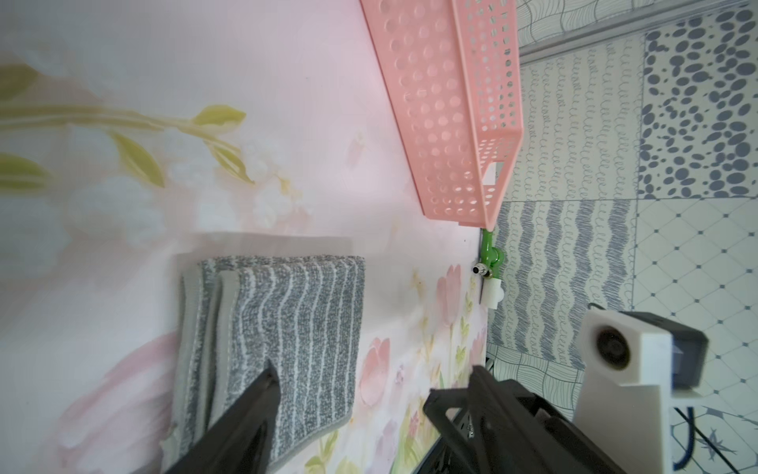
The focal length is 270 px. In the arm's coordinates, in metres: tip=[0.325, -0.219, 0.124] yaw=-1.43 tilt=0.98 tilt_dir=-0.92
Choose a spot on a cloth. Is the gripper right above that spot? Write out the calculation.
Cloth: pixel (287, 320)
Going straight down, the gripper lands at: (249, 322)
Error right in the image ≈ 0.026 m
Error up in the image ≈ -0.008 m
Image right, in the arm's axes = (cos(yaw), sin(yaw)) = (cos(-1.43), sin(-1.43)) = (0.140, -0.990)
Image up, in the arm's axes = (-sin(yaw), cos(yaw)) = (0.990, 0.140)
Move = error right * image right + error up * image up = 0.026 * (0.140, -0.990) + (-0.008) * (0.990, 0.140) = (-0.004, -0.027) m
New position = tip + move = (0.325, -0.219) + (-0.004, -0.027) = (0.321, -0.246) m
Distance to move = sqrt((-0.004)^2 + (-0.027)^2) = 0.027 m
Lined up (within 0.02 m)? 0.027 >= 0.02, so no
